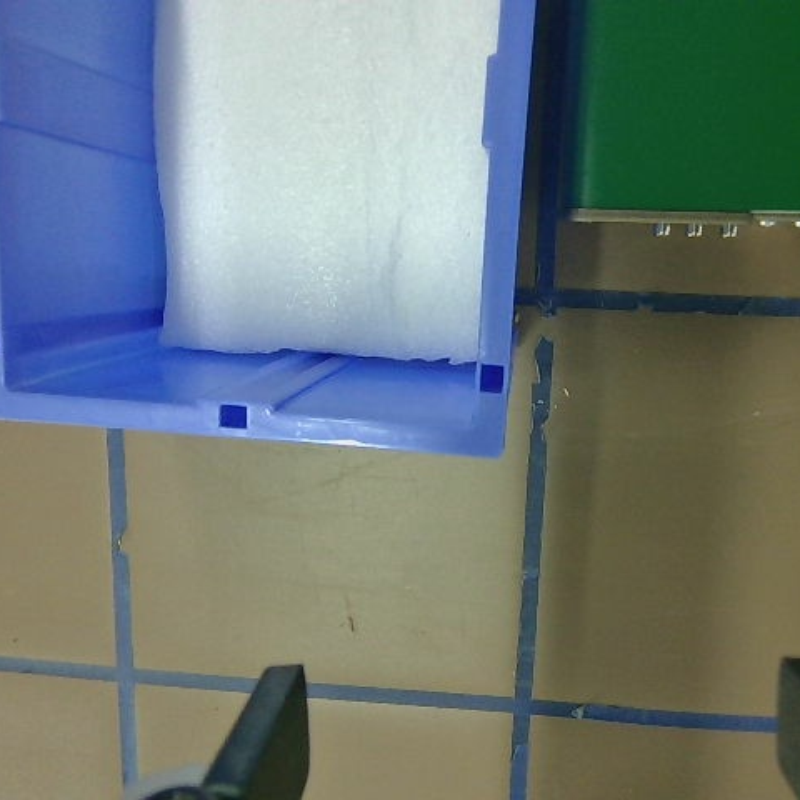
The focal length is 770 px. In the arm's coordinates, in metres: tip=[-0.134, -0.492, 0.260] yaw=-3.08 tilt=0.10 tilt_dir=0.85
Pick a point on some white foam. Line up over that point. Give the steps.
White foam: at (322, 157)
Spot straight below the gripper: (534, 424)
Offset right in the picture ≈ -0.104 m
Offset up in the picture ≈ 0.139 m
Picture right, in the arm's axes = (cos(yaw), sin(yaw)) = (cos(-3.08), sin(-3.08)) = (-0.998, -0.062)
Picture up, in the arm's axes = (-sin(yaw), cos(yaw)) = (0.062, -0.998)
Move = offset right × picture right + offset up × picture up = -0.104 × (-0.998, -0.062) + 0.139 × (0.062, -0.998) = (0.112, -0.132) m
Target = tip + move = (-0.134, -0.492) + (0.112, -0.132) = (-0.022, -0.624) m
Length of the move = √(0.112² + (-0.132)²) = 0.173 m
Lined up before the move (within 0.02 m)? 0.173 ≥ 0.02, so no
